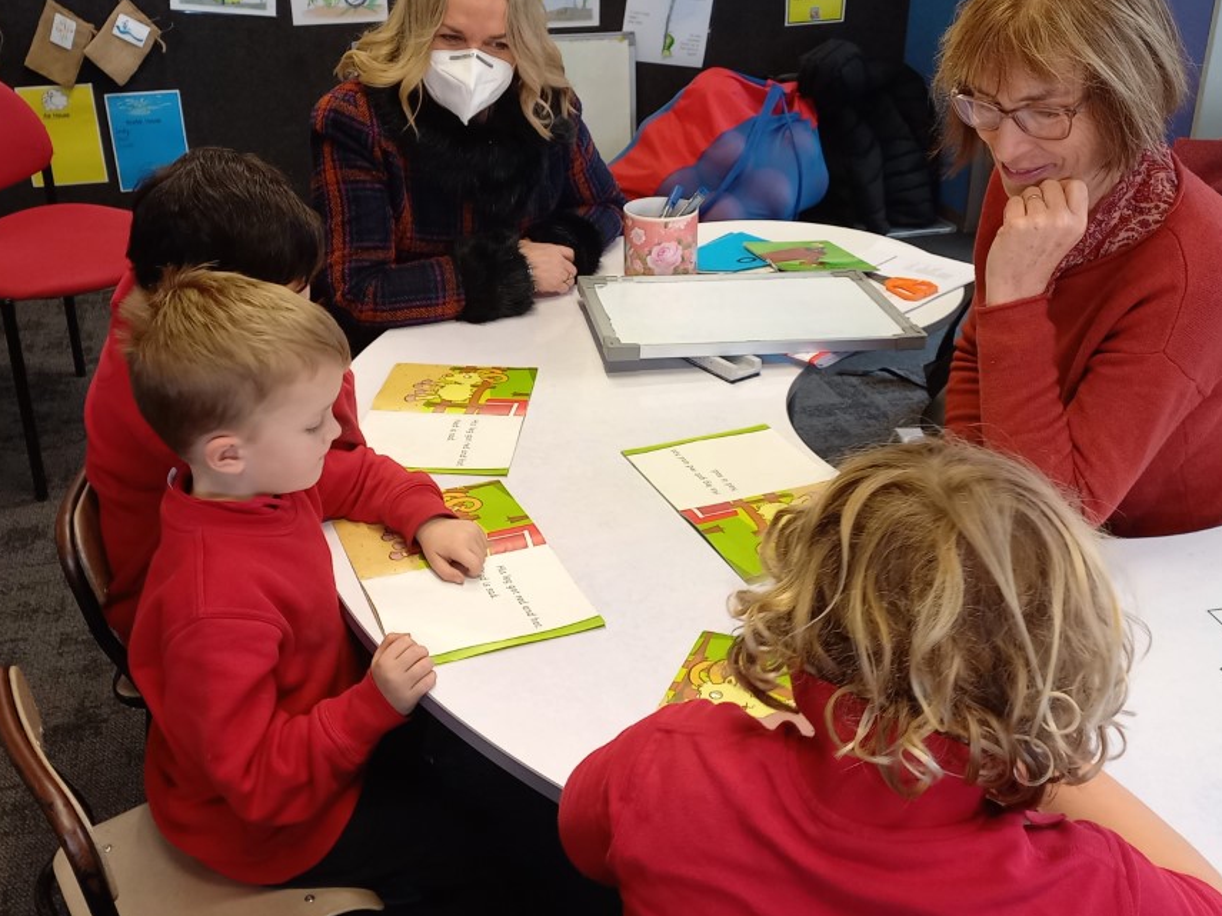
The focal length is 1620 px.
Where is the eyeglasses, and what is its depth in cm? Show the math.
Position in the image: (1024, 116)
Opposite edges: (952, 106), (1071, 125)
Apparent size = sqrt((1071 - 952)**2 + (125 - 106)**2) = 121 px
Actual size ~ 12.0 cm
Distance from the camera = focal length * actual size / apparent size = 1620 * 12.0 / 121 = 160.7 cm
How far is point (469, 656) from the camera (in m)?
1.467
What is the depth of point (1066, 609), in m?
1.106
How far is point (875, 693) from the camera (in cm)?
108.8
